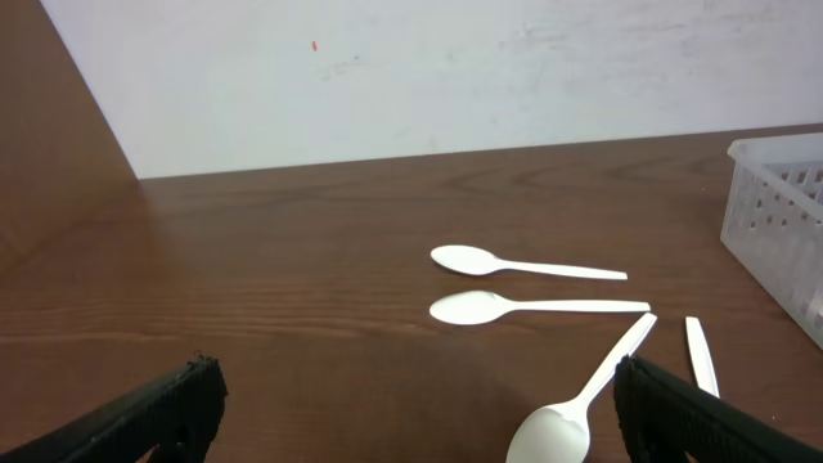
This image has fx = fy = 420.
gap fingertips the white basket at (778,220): 0.324 m.
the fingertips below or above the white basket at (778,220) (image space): Below.
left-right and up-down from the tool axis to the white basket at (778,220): 0.255 m to the right, 0.048 m down.
